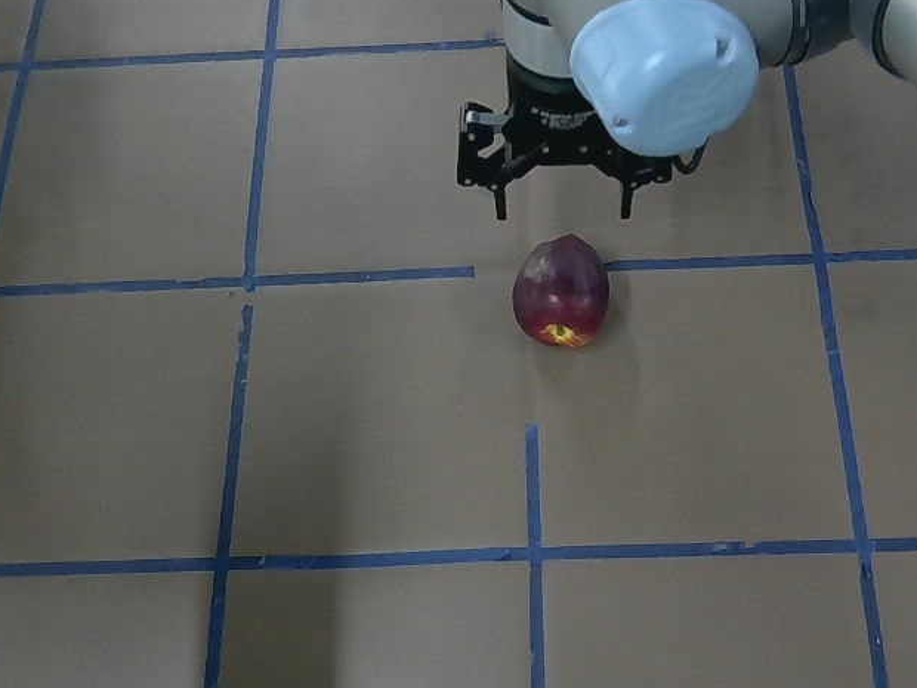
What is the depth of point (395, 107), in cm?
95.7
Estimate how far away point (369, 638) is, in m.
0.767
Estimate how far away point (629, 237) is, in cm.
89.4
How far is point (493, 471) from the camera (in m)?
0.814
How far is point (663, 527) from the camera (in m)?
0.791
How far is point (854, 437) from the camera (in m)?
0.808
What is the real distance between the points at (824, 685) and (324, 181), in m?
0.582
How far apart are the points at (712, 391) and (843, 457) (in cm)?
11.2
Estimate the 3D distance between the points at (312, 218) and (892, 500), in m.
0.533
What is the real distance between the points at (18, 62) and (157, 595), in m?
0.540
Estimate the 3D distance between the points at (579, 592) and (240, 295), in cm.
38.1
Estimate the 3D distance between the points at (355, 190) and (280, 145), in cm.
8.6
